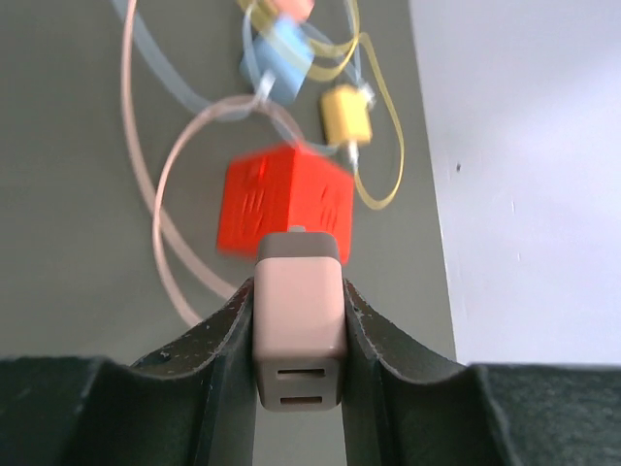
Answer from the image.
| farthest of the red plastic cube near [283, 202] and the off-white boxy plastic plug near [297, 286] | The red plastic cube |
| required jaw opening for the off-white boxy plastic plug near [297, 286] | 2.6 centimetres |
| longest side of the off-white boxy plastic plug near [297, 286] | 5.8 centimetres |
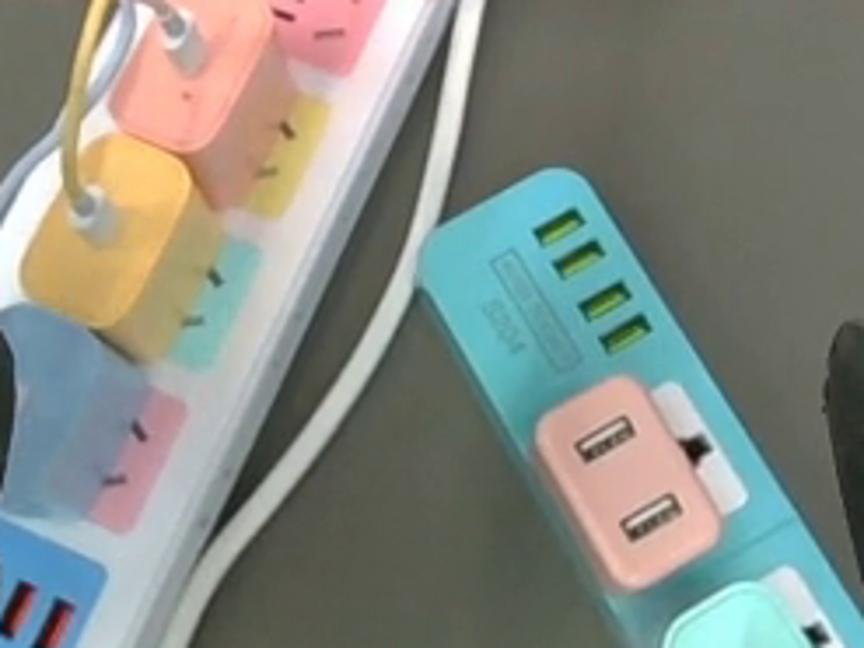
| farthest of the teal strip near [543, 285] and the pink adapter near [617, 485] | The teal strip |
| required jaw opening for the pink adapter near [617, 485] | 2.6 centimetres |
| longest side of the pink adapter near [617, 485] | 4.0 centimetres |
